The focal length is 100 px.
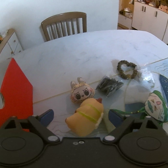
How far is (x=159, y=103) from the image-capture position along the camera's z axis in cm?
14.1

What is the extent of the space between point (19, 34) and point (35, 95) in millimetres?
919

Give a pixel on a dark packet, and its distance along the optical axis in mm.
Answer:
(109, 85), 197 mm

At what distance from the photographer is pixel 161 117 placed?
132mm

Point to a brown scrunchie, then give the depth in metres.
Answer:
(127,69), 0.250 metres

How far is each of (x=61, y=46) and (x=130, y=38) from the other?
12.29 inches

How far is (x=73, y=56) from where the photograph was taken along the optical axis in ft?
0.968

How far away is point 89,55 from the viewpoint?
29.6 centimetres

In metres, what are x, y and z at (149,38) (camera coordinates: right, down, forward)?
(0.356, -0.252, 0.393)

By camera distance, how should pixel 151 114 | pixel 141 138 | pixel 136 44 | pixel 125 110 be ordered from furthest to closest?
pixel 136 44 → pixel 125 110 → pixel 151 114 → pixel 141 138

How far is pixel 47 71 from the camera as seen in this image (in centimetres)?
26.3

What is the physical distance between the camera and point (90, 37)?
1.223 feet

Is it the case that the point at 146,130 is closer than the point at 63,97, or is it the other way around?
the point at 146,130

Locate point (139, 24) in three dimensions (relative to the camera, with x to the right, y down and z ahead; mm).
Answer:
(1318, -1435, 1665)

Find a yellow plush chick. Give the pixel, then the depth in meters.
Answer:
[85,118], 0.121 meters

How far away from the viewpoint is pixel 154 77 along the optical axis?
0.230m

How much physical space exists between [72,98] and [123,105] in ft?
0.352

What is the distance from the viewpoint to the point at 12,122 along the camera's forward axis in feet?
0.230

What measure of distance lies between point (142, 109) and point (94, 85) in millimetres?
122

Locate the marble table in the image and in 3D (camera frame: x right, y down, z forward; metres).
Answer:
[70, 51], at (-0.044, -0.110, 0.314)

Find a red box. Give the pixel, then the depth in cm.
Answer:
(15, 93), 13.7 cm
